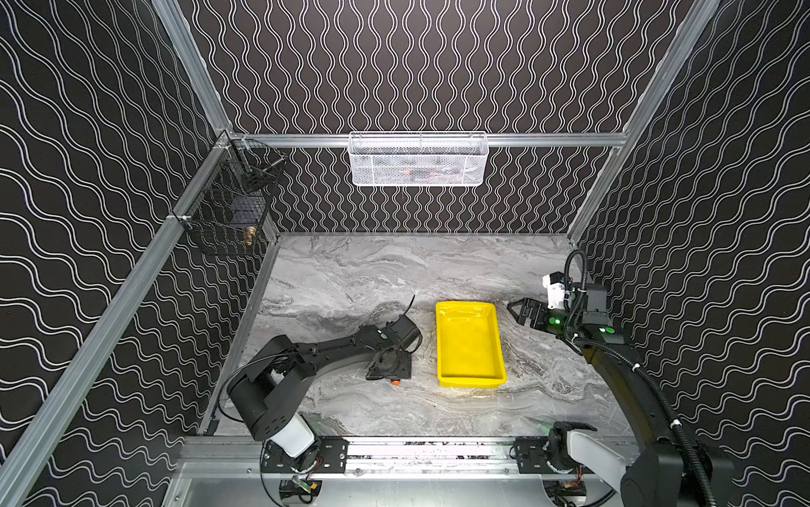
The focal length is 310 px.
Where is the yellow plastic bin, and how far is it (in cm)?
(471, 352), 90.5 cm
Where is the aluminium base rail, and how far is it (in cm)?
(392, 463), 75.1 cm
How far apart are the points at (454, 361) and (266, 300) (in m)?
0.637
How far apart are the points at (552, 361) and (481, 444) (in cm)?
31.8
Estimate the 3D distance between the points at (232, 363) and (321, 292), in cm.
33.4
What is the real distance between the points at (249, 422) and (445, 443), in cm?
52.1
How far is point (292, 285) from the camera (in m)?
1.081
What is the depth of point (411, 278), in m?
1.105
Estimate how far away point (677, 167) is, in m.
0.780
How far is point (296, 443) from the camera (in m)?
0.609
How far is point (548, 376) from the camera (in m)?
0.884
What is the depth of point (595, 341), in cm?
56.6
